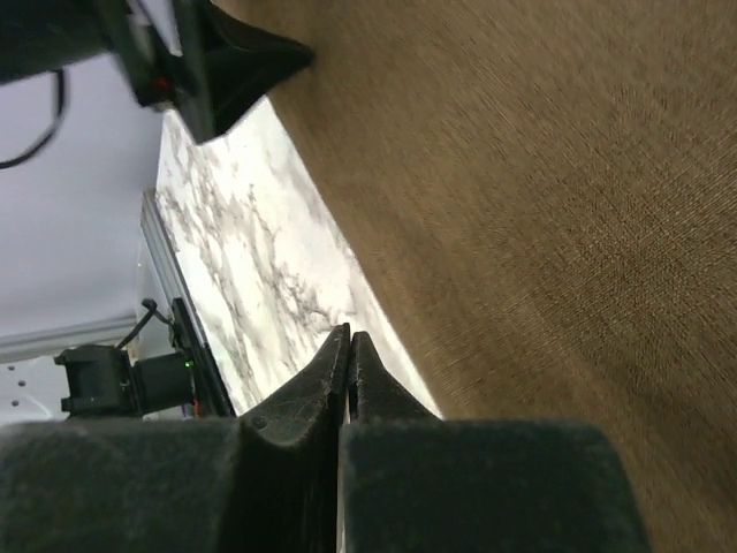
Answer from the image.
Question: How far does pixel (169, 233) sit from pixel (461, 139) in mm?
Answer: Roughly 500 mm.

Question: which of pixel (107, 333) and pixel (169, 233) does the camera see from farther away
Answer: Pixel (107, 333).

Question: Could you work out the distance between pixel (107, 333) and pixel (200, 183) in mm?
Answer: Roughly 514 mm.

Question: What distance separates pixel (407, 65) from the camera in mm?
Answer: Roughly 205 mm.

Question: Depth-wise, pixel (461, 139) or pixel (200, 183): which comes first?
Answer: Pixel (461, 139).

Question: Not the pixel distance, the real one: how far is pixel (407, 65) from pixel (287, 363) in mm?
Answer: Roughly 232 mm.

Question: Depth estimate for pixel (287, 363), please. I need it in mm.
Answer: Roughly 349 mm.

